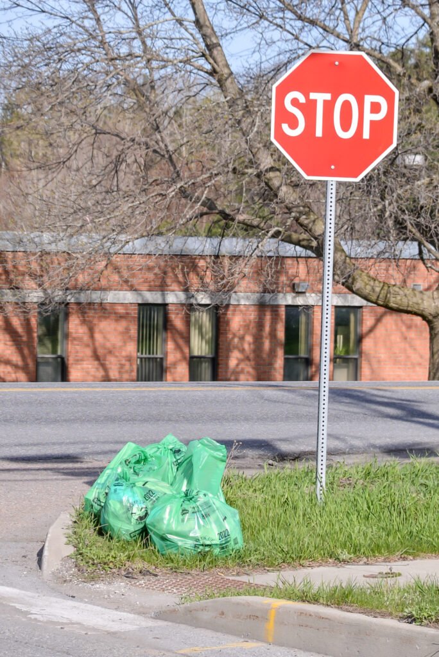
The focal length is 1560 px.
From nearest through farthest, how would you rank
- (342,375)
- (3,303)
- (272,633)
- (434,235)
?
(272,633) < (434,235) < (3,303) < (342,375)

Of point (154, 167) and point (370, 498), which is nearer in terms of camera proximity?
point (370, 498)

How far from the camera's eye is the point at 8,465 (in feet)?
54.0

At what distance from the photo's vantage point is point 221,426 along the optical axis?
20153mm

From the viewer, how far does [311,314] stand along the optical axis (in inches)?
1780

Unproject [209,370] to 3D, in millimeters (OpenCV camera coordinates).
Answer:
(-283, 1198, 44518)

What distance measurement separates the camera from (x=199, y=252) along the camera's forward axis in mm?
42089

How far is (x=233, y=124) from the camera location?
25.3 metres

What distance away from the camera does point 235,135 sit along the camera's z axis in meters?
25.6

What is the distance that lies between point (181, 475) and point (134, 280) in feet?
101

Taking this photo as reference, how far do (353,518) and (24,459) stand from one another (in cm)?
678

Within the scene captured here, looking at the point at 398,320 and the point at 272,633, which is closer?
the point at 272,633

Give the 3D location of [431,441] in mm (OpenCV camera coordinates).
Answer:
(2579, 1377, 18990)

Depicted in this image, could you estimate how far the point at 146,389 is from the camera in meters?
25.3

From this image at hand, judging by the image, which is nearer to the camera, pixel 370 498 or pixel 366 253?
pixel 370 498

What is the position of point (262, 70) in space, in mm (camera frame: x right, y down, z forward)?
(743, -4431, 26793)

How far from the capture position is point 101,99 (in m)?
25.4

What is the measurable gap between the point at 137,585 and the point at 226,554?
74cm

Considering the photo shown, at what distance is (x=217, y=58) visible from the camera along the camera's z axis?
26845mm

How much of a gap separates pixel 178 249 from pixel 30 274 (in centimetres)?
602

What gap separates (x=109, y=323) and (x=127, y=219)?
17594 mm

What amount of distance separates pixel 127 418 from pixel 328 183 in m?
10.2

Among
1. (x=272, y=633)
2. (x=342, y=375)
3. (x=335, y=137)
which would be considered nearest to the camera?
(x=272, y=633)
